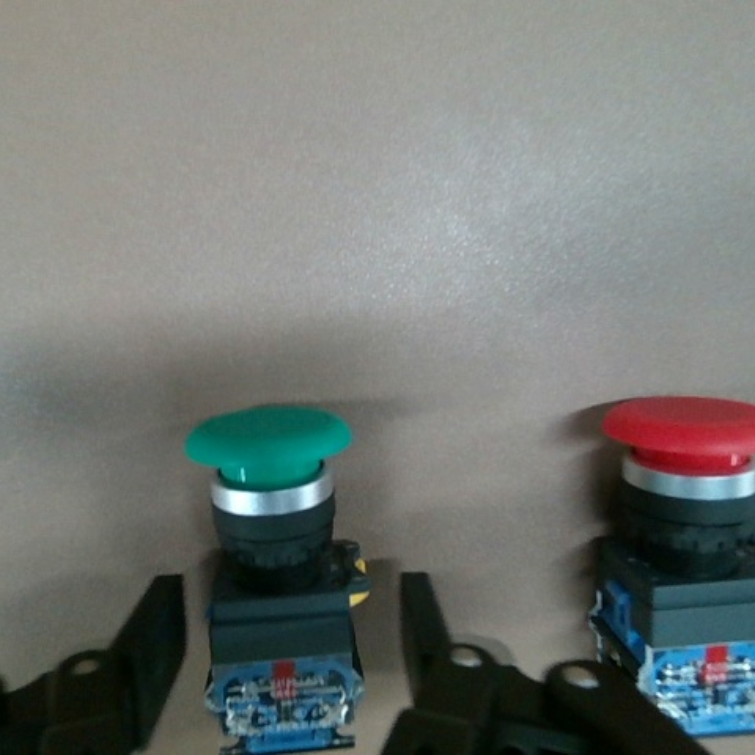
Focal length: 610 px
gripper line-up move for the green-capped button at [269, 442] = 0.3 cm left / 4.9 cm up
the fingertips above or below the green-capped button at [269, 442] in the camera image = below
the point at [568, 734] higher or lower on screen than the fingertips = lower
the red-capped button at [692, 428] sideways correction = 9.2 cm right
